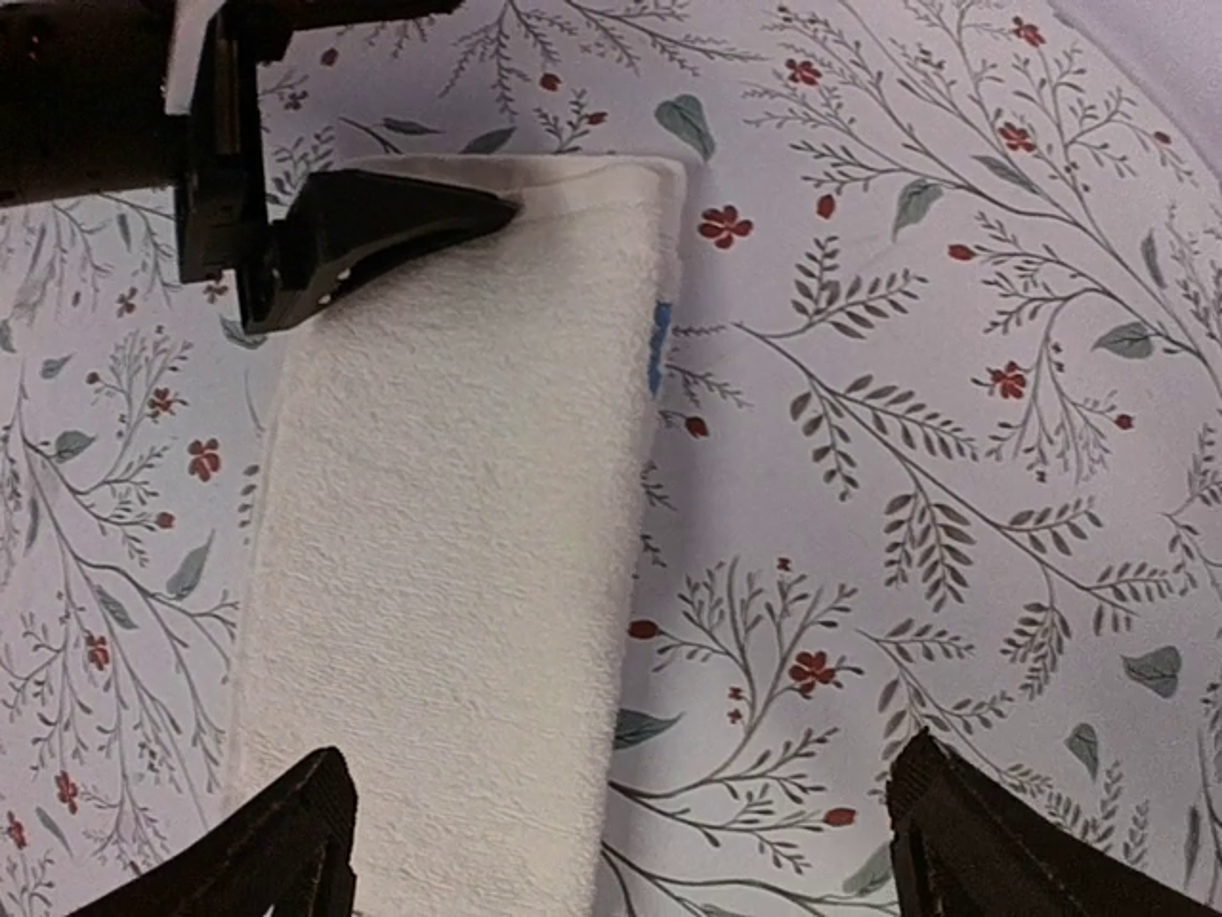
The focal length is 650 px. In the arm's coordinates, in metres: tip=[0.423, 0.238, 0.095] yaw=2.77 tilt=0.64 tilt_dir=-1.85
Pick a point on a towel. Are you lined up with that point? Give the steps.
Towel: pixel (434, 621)
Where the gripper would land if lowered straight down: (644, 695)
Offset right in the picture ≈ -0.063 m
Offset up in the picture ≈ 0.022 m
Picture right, in the arm's axes = (cos(yaw), sin(yaw)) = (cos(2.77), sin(2.77)) = (-0.932, 0.363)
Picture up, in the arm's axes = (-sin(yaw), cos(yaw)) = (-0.363, -0.932)
Move = offset right * picture right + offset up * picture up = -0.063 * (-0.932, 0.363) + 0.022 * (-0.363, -0.932) = (0.051, -0.043) m
Target = tip + move = (0.423, 0.238) + (0.051, -0.043) = (0.474, 0.195) m
Length of the move = sqrt(0.051^2 + (-0.043)^2) = 0.067 m
Lined up (within 0.02 m)? 0.067 >= 0.02, so no
